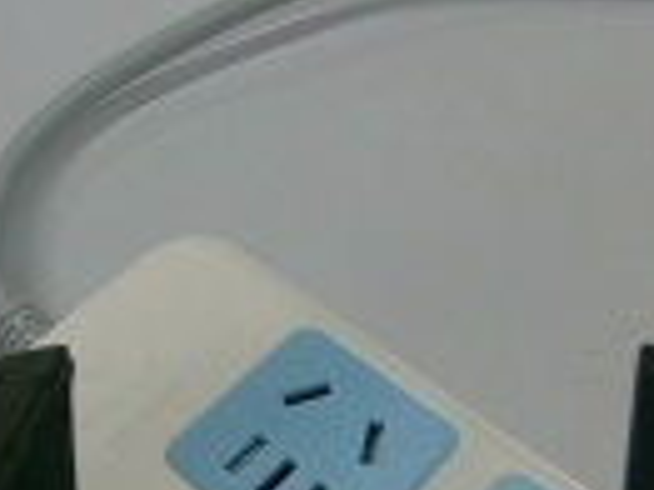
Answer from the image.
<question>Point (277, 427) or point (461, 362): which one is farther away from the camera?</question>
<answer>Point (461, 362)</answer>
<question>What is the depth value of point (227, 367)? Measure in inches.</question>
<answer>Approx. 7.0 inches</answer>
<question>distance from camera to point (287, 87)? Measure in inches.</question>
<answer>Approx. 10.5 inches</answer>
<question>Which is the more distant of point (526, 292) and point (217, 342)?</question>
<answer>Point (526, 292)</answer>
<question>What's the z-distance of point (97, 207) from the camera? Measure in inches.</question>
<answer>Approx. 9.6 inches</answer>
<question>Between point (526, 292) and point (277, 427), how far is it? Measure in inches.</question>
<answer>Approx. 2.9 inches</answer>
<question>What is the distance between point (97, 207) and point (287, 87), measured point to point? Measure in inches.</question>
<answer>Approx. 2.2 inches</answer>
